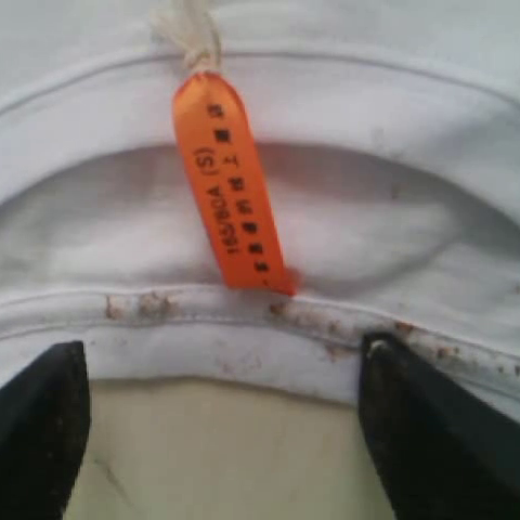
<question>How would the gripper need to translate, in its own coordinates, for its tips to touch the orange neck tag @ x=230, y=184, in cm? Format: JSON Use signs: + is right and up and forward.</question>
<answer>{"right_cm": 0.1, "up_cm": 4.5, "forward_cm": -0.1}</answer>
